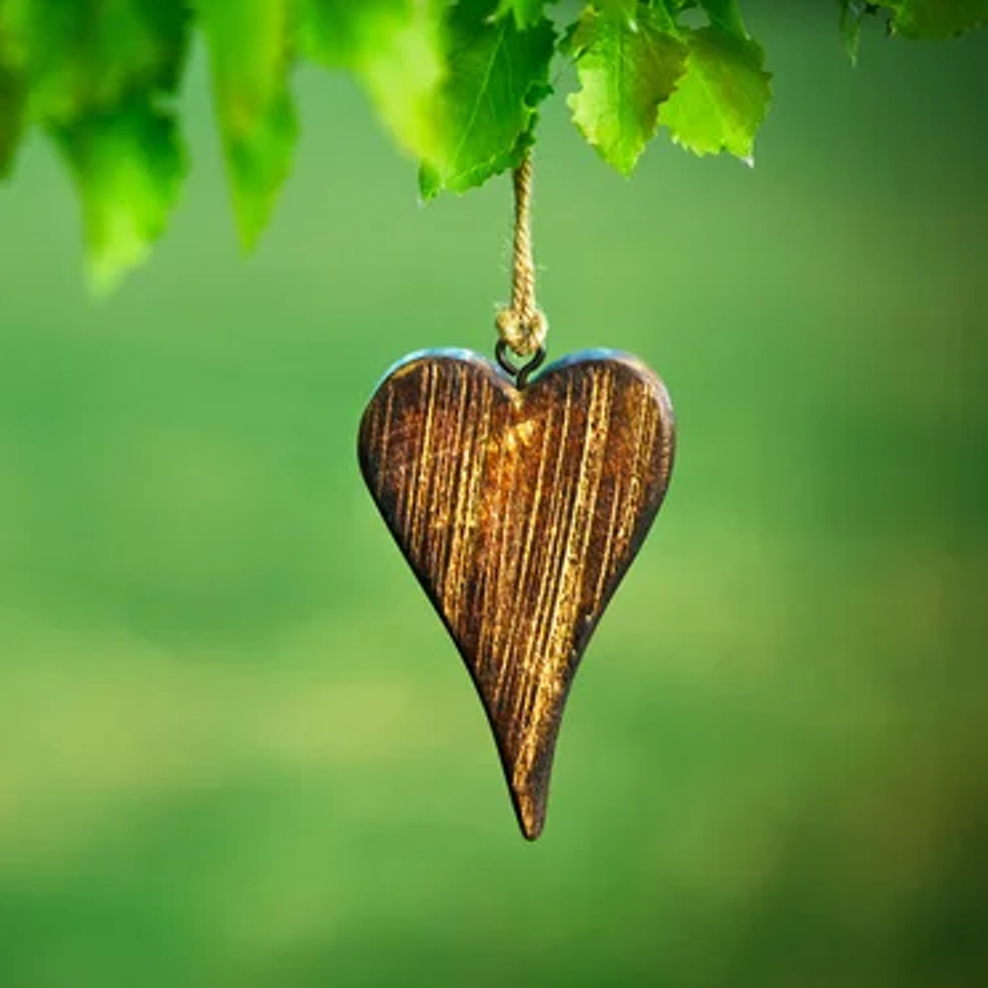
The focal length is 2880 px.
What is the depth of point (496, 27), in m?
0.563
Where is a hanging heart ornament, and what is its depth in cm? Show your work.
Location: (520, 509)
Endpoints: (520, 169), (525, 834)
Apparent size = √((525 − 520)² + (834 − 169)²) = 665 px
Actual size ≈ 14.6 cm
Depth = focal length × actual size ÷ apparent size = 2880 × 14.6 ÷ 665 = 63.2 cm
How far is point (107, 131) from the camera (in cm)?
43.9
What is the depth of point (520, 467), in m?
0.633
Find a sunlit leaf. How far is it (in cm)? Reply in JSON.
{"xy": [488, 91], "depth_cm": 56.2}
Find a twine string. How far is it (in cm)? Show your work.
Location: (523, 275)
Endpoints: (523, 153), (523, 358)
Apparent size = 358 − 153 = 205 px
Actual size ≈ 4.6 cm
Depth = focal length × actual size ÷ apparent size = 2880 × 4.6 ÷ 205 = 64.6 cm
